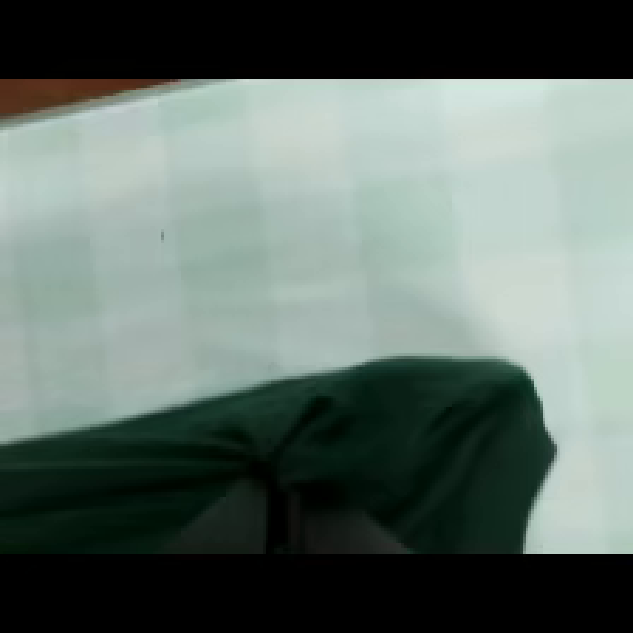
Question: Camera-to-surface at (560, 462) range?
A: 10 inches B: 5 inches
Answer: A

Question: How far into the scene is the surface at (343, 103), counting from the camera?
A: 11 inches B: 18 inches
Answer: A

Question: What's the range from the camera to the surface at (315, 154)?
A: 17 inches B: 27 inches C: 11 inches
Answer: C

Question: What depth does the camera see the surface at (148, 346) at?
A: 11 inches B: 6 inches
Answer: A

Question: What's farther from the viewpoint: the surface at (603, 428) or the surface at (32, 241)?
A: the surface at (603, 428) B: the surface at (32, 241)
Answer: B

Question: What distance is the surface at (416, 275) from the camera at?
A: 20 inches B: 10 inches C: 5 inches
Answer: B

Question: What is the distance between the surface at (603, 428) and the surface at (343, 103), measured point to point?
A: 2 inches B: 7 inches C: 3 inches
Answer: B

